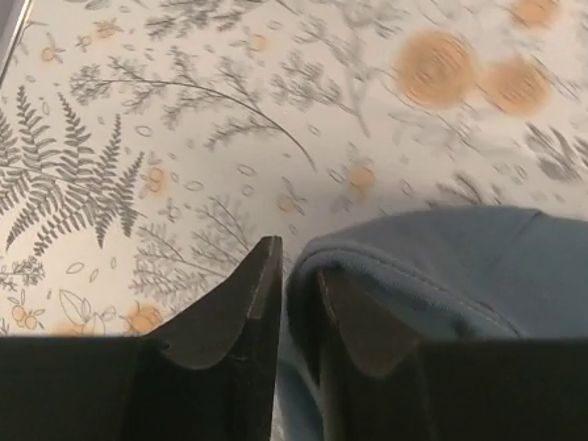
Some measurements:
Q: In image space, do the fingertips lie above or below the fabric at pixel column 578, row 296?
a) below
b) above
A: b)
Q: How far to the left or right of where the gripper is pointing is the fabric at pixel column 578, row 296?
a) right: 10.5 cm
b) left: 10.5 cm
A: a)
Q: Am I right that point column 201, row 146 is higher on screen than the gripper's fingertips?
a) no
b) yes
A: b)
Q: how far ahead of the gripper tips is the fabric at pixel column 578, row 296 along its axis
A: 1.0 cm
